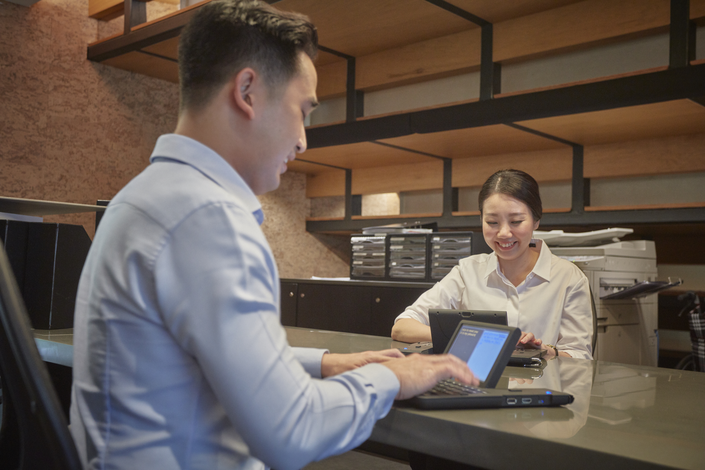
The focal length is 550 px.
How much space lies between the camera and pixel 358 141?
3672 mm

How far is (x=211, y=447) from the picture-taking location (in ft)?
2.16

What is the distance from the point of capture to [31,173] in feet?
11.6

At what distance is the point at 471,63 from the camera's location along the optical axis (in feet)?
11.3

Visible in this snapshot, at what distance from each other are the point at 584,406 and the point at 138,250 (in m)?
0.72

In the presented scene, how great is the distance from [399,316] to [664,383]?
844mm

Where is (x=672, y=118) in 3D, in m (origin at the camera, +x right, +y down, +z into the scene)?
(1.63, -0.59, 2.79)

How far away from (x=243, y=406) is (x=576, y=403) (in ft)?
1.93

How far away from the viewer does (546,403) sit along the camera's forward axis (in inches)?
34.2

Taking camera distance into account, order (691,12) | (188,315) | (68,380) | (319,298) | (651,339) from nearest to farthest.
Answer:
(188,315), (68,380), (691,12), (651,339), (319,298)

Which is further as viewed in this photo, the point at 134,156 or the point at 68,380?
the point at 134,156

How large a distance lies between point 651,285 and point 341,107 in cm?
255

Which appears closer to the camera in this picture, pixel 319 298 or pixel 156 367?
pixel 156 367

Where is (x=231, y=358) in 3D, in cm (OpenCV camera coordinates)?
(-13, 13, 58)

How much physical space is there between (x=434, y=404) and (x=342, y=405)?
218 millimetres

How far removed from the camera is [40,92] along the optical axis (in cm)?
357

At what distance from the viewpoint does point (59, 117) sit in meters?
3.67

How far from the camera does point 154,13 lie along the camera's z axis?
13.3ft

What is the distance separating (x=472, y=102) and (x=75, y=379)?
279cm

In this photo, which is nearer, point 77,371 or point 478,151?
point 77,371

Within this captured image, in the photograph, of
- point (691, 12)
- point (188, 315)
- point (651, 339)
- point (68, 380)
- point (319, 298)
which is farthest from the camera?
point (319, 298)

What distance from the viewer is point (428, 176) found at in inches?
170

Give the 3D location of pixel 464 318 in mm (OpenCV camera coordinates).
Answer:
(253, 188, 1237)
